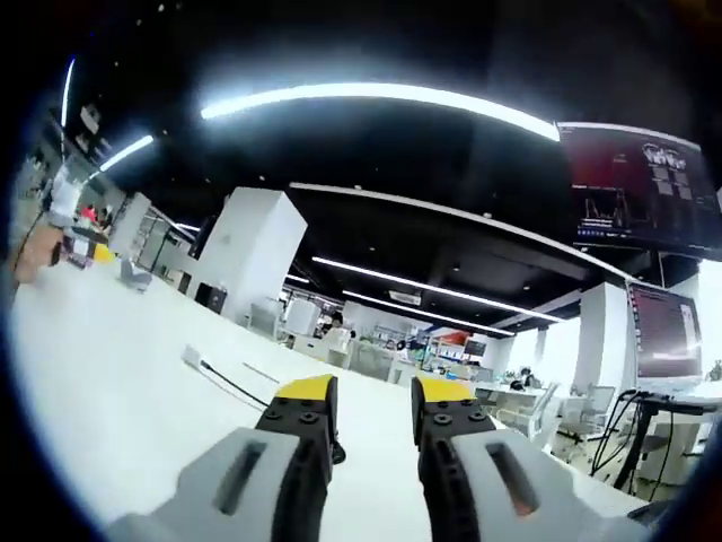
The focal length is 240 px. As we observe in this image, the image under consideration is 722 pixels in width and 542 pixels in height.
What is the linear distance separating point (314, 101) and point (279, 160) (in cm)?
118.9

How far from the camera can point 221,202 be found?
3.465m

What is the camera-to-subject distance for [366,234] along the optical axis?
13.411 ft

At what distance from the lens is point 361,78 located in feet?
4.987

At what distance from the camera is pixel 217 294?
2483 mm

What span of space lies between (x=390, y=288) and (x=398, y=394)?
13.470 ft

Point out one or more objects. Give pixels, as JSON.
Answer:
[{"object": "black cable", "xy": [237, 387]}]

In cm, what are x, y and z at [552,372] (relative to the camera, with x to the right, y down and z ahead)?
(449.9, 246.1, 437.6)

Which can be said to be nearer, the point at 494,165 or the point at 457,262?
the point at 494,165

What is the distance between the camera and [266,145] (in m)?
2.558

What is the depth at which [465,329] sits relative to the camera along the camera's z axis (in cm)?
490.0

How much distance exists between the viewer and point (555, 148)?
1537 mm

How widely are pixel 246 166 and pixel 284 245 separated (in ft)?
4.706

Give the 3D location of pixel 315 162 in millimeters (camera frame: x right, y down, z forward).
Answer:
(-749, -1441, 2748)

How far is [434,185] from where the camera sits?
2663mm

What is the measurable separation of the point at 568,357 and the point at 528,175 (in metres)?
4.713

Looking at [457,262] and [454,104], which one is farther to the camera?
[457,262]

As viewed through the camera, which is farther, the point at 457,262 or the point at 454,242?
the point at 457,262
